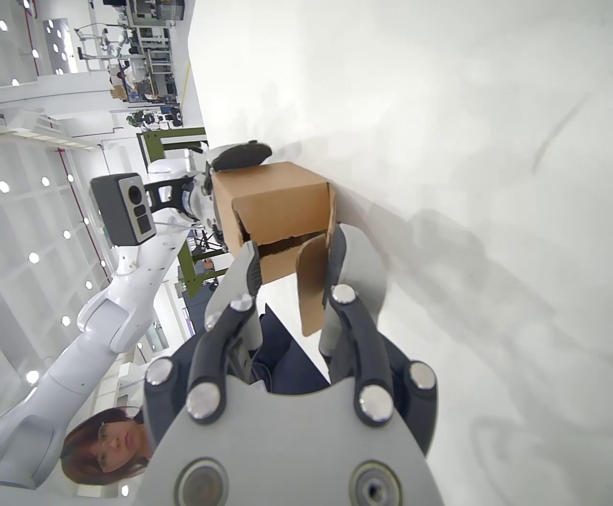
[INFO] distance camera to the spot at (73, 85): 165.8 inches.
[INFO] depth reading for the spot at (90, 120): 201.8 inches.
[INFO] the spot at (75, 409) depth estimate: 15.8 inches.
[INFO] the spot at (182, 15) depth value: 115.5 inches.
[INFO] nearer of the spot at (219, 14) and the spot at (479, 320): The spot at (479, 320).
[INFO] camera depth of the spot at (314, 112): 7.1 inches.
